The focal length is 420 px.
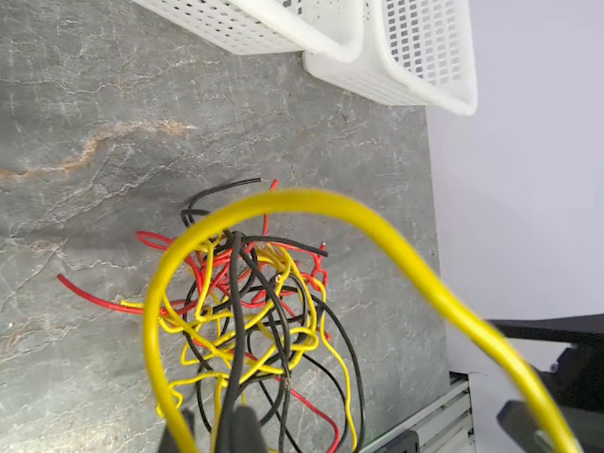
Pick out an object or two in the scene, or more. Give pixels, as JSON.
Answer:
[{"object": "yellow cable", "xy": [404, 257]}]

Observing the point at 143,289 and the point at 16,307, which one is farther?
the point at 143,289

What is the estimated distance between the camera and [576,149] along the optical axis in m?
0.699

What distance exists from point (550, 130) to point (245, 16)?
582 millimetres

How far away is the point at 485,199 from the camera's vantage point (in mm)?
755

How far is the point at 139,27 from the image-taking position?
0.964 feet

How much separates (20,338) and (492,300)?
694 millimetres

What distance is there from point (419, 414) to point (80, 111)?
564mm

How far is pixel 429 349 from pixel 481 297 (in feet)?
0.466

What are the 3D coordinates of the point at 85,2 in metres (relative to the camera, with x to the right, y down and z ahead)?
(-0.149, -0.146, 0.258)

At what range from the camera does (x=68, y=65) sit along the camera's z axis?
246 mm

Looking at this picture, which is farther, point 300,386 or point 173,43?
point 300,386

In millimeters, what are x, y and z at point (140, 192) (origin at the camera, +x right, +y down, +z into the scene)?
(-117, -23, 288)

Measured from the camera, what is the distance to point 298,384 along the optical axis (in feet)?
1.389

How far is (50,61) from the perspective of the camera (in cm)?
23.6

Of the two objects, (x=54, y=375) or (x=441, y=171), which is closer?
(x=54, y=375)

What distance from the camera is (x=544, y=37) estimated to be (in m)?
0.719

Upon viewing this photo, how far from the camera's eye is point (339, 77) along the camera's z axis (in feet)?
1.523
